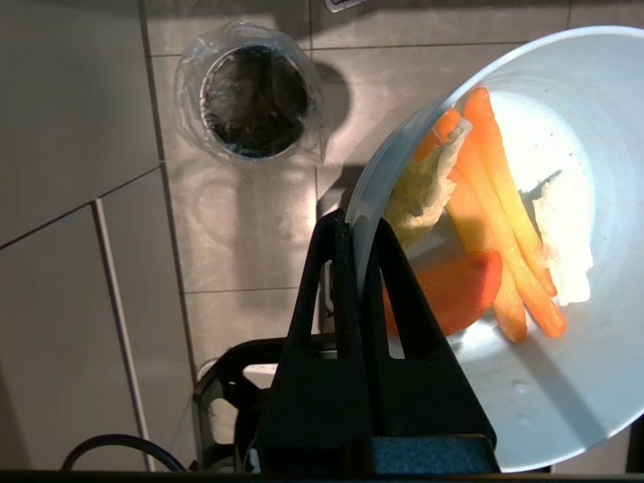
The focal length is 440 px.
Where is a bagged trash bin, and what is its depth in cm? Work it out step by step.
Pixel: (247, 79)
Opposite edges: (174, 91), (320, 93)
Size in the image = sqrt((320 - 174)^2 + (93 - 91)^2) = 146 px
Actual size ≈ 25.3 cm
Distance = focal length * actual size / size in the image = 440 * 25.3 / 146 = 76.2 cm
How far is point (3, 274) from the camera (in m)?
0.456
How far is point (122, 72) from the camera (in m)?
0.773
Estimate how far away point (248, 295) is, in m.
1.192
